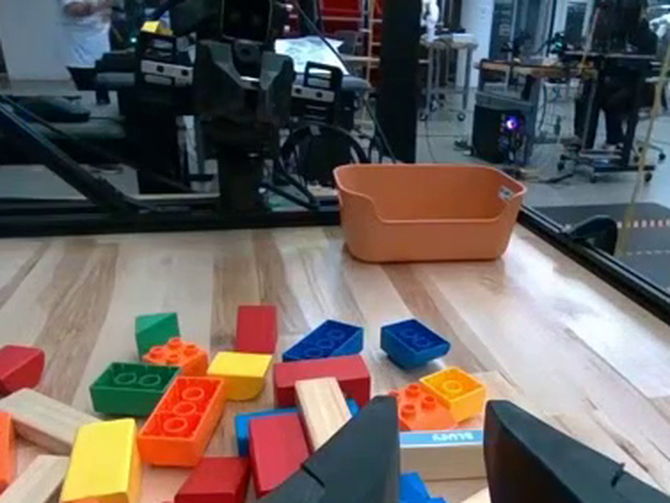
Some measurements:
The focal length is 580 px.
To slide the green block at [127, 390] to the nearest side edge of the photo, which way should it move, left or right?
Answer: left
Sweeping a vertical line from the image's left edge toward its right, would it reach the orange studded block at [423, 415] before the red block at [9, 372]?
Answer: no
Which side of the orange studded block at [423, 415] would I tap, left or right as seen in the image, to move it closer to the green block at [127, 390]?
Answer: right
